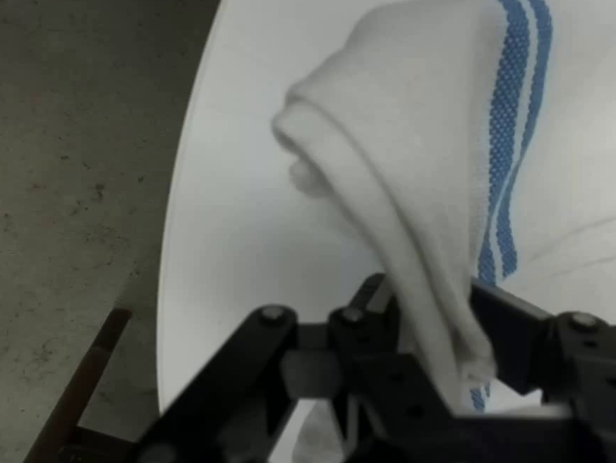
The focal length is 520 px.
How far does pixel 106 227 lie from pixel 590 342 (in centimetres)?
97.5

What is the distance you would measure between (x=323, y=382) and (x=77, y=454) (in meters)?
0.647

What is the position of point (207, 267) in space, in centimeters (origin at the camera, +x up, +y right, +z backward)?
(-1.7, -4.6, -24.0)

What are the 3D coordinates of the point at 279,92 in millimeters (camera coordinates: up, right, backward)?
(59, -12, -222)

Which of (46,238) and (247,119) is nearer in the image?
(247,119)

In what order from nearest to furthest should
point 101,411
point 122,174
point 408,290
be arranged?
point 408,290 < point 122,174 < point 101,411

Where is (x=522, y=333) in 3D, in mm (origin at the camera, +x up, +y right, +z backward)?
(-25, 52, -123)

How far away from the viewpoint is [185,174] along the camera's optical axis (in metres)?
0.229

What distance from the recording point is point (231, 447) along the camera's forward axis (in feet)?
0.288

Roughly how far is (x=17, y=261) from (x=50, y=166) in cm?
19.5

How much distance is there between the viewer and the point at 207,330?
0.813 feet

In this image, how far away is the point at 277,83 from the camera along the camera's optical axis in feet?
0.726

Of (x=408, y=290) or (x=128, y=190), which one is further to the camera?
(x=128, y=190)

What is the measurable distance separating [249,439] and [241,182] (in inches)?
5.96

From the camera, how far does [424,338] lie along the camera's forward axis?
0.132m

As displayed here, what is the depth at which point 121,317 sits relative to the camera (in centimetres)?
97.1

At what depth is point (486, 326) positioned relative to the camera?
136 millimetres

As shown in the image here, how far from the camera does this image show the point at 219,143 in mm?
227

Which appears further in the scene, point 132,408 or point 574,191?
point 132,408

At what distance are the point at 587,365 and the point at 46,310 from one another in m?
1.079

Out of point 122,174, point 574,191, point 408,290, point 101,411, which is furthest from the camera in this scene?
point 101,411

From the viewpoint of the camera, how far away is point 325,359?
11.3cm

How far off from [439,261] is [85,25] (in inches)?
37.13
